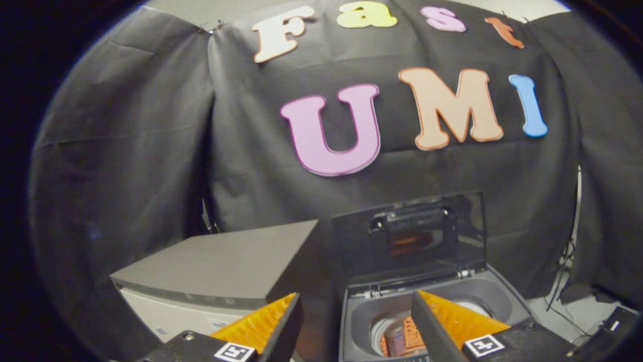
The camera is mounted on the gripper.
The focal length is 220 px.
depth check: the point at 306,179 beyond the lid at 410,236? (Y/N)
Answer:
Y
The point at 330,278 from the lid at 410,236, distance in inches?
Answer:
8.3in
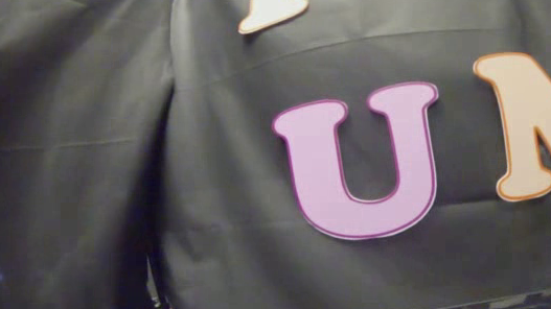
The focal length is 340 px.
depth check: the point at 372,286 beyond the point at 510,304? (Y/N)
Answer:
Y
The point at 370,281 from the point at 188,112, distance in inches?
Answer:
22.7in
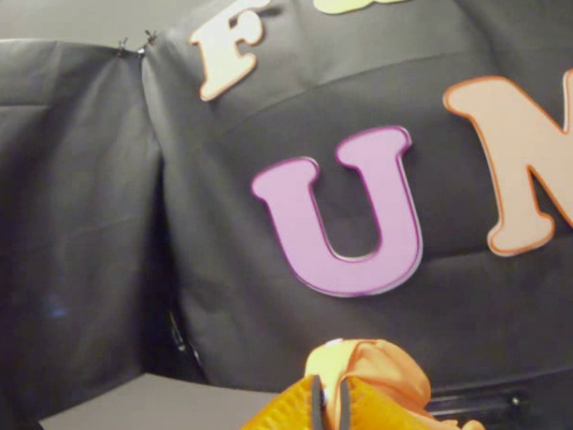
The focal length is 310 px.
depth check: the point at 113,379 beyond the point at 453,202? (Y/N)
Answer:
Y
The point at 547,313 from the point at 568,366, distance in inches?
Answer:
8.4in
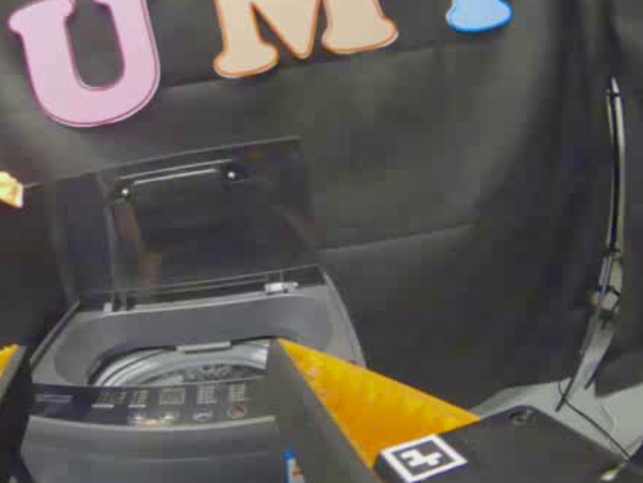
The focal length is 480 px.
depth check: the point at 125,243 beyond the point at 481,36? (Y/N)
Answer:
N
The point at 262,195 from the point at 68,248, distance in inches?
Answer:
11.8in
